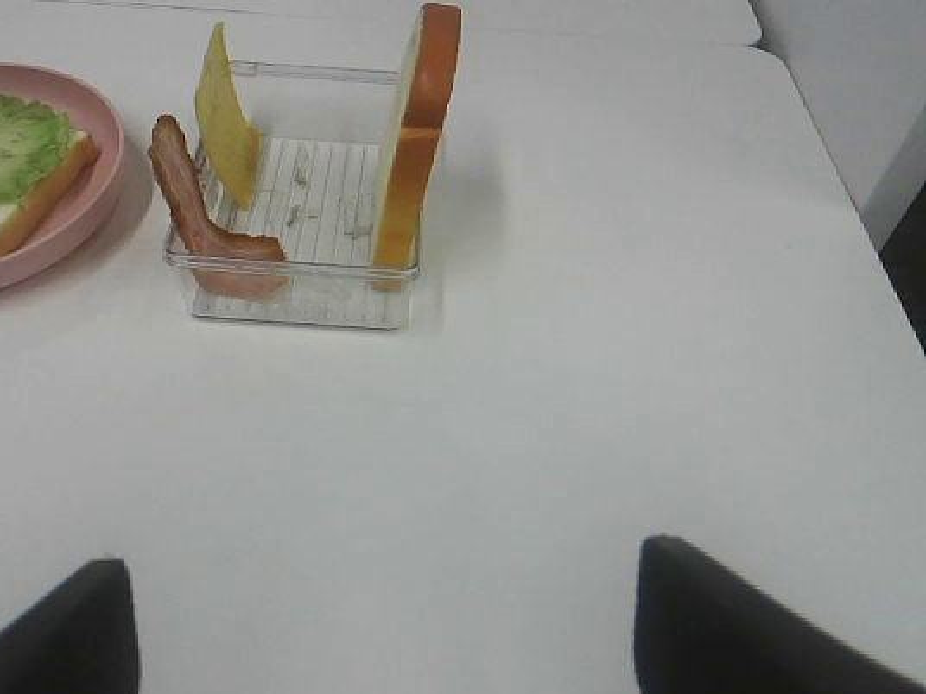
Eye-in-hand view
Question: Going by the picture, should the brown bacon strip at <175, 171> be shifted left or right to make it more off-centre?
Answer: Left

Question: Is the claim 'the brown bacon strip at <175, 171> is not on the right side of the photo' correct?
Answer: Yes

